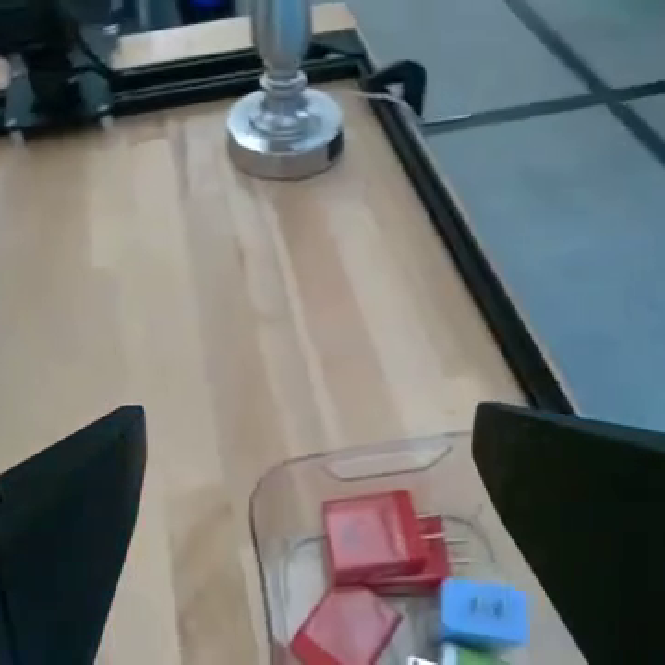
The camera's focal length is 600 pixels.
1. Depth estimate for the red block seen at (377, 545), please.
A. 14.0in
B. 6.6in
A. 14.0in
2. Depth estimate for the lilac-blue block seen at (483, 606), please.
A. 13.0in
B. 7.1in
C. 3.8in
A. 13.0in
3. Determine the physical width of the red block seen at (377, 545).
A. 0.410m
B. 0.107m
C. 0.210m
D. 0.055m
D. 0.055m
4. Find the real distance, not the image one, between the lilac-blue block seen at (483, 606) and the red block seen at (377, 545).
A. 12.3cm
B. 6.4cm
B. 6.4cm
